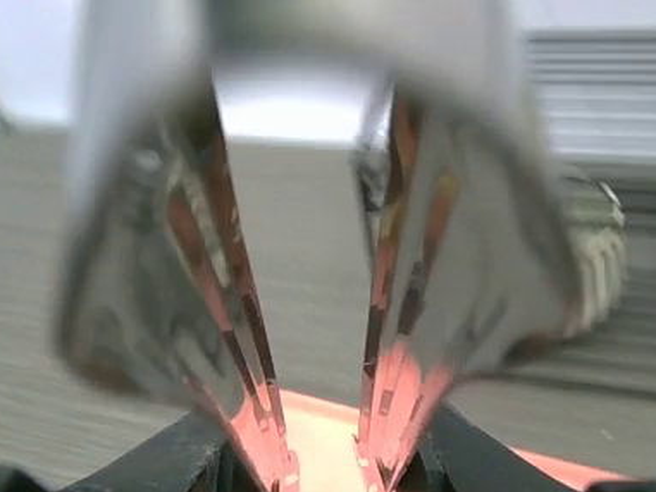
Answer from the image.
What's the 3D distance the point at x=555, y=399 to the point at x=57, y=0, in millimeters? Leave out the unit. 607
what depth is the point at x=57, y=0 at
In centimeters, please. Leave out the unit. 69.8
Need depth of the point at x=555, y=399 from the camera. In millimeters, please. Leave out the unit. 403
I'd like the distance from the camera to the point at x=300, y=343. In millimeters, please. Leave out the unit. 475
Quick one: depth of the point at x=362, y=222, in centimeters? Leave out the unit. 56.1
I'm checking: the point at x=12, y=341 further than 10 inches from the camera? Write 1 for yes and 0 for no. 1
